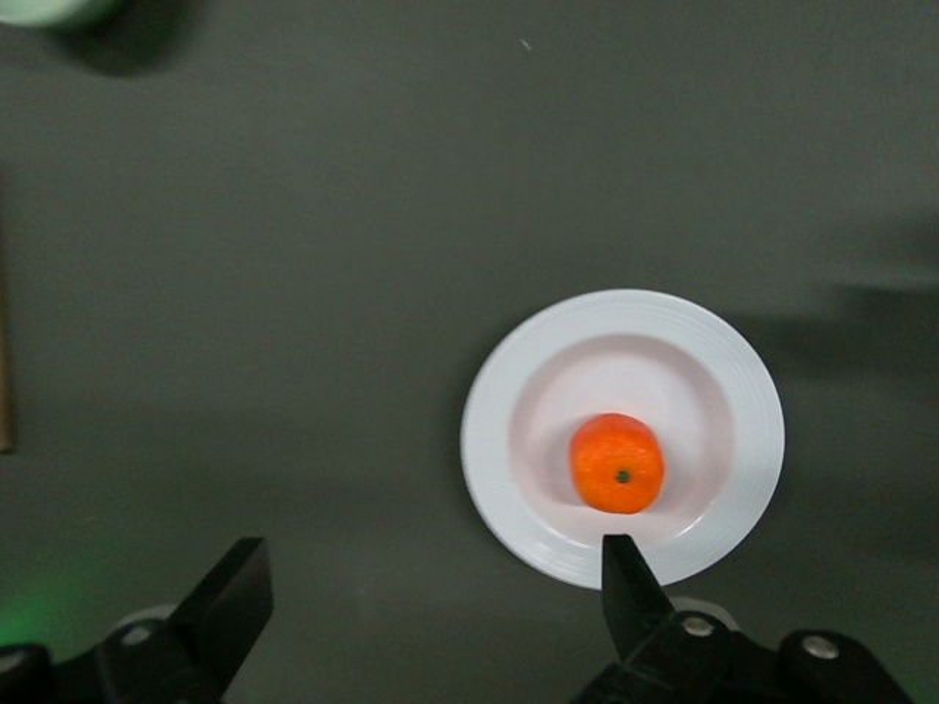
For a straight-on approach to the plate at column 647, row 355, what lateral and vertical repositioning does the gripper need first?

13.1 centimeters right and 4.3 centimeters up should do it.

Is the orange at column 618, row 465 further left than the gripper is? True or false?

false

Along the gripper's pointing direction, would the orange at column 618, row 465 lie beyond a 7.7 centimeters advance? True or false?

true

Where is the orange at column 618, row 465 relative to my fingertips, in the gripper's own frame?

The TCP reaches the orange at column 618, row 465 after a tool-frame translation of 10.0 centimeters right, 2.2 centimeters down and 19.0 centimeters forward.

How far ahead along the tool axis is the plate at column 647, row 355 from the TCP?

23.5 centimeters in the pointing direction.

